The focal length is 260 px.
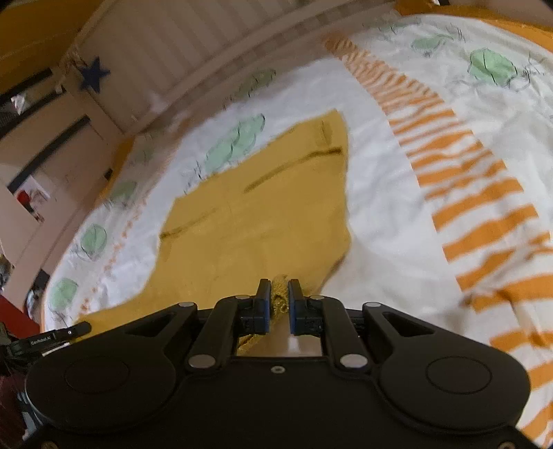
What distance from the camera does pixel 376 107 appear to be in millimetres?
385

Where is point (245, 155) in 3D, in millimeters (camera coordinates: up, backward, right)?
(159, -572, -76)

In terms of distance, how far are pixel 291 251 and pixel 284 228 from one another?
0.042 metres

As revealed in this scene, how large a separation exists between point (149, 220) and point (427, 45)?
35.47 inches

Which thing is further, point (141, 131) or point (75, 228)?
point (141, 131)

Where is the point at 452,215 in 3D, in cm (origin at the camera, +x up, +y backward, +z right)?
(0.9, -18.9, 15.3)

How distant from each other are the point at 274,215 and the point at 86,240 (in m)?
0.859

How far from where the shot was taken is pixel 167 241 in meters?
0.499

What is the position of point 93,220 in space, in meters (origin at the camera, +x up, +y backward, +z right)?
(0.021, -0.860, -0.758)

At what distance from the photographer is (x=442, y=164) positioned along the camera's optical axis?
9.40 inches

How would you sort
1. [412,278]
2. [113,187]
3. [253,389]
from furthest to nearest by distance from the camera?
[113,187] > [412,278] > [253,389]

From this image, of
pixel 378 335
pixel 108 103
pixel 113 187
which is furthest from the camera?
pixel 108 103

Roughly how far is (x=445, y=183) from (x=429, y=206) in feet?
0.119

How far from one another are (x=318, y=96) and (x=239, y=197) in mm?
335

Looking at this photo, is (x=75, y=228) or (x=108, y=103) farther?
(x=108, y=103)

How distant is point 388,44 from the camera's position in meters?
0.594

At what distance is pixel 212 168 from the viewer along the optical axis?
65.8cm

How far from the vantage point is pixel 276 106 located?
0.682m

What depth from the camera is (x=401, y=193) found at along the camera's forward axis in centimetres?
24.4

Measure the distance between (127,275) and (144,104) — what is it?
1264 millimetres

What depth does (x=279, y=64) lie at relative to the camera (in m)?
1.026

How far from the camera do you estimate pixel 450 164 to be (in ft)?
0.766

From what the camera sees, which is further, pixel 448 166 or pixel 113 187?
pixel 113 187
